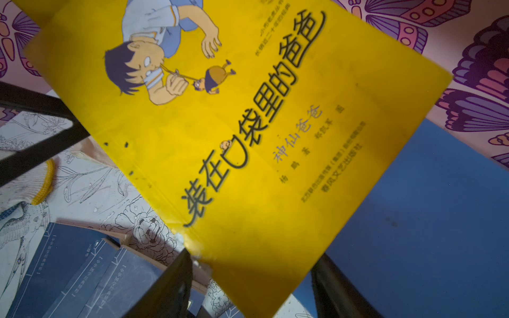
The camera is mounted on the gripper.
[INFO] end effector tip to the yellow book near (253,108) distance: 7.2 cm
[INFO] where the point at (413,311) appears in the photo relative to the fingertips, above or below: below
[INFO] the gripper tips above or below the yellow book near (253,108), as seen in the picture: below
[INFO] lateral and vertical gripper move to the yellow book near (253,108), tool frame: 0.3 cm to the right; 6.6 cm up
